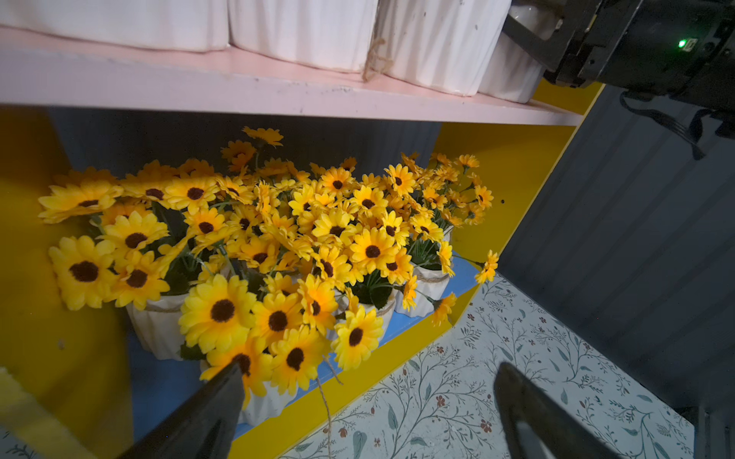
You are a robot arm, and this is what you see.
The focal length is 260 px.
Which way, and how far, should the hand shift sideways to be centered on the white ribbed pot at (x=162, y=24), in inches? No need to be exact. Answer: left 3
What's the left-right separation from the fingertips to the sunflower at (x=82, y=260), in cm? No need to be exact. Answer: left 16
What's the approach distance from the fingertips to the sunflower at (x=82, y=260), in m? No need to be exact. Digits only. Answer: 0.06
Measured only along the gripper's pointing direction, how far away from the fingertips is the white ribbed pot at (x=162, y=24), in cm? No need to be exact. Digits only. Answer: 4
